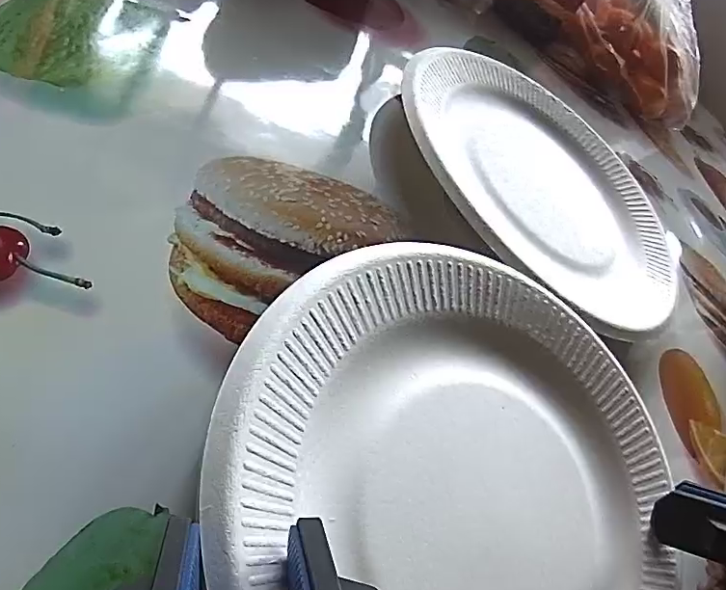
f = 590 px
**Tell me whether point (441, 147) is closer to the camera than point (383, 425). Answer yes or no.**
no

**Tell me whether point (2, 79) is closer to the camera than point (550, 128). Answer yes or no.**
yes

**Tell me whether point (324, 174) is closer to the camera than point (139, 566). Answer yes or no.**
no

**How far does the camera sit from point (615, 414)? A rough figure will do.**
20 cm

